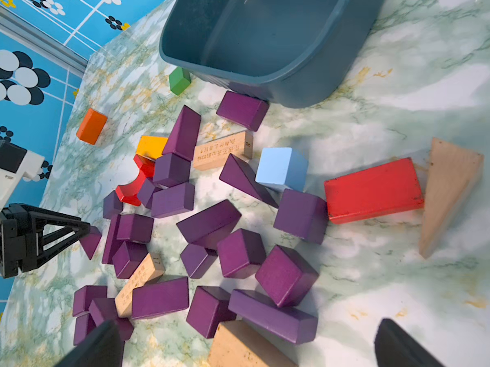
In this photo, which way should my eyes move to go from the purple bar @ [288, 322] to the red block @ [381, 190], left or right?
Right.
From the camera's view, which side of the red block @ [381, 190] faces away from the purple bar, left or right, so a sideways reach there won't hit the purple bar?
Right.
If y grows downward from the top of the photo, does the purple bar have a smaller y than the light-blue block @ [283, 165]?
No.
